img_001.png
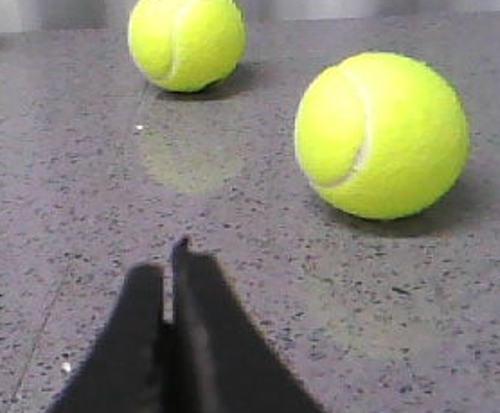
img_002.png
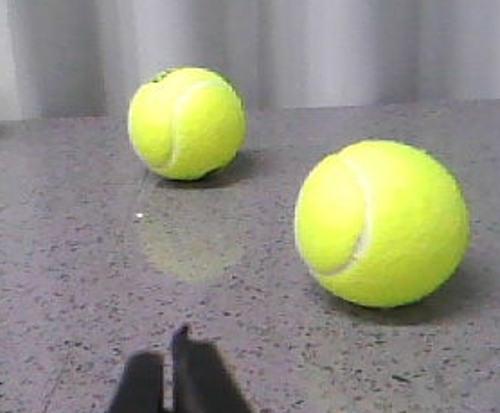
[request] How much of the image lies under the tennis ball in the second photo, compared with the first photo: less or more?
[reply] Less.
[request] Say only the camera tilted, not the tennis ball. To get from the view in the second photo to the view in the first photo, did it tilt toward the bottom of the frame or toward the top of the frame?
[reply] Toward the bottom of the frame.
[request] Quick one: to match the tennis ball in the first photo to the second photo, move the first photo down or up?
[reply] Down.
